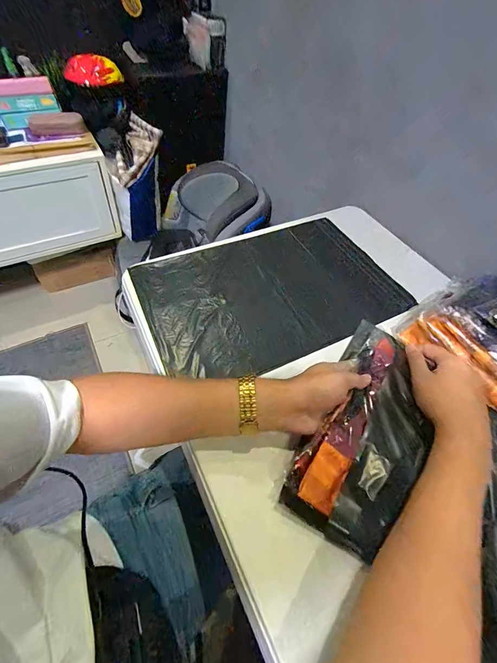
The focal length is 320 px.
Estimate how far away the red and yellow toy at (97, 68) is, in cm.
114.0
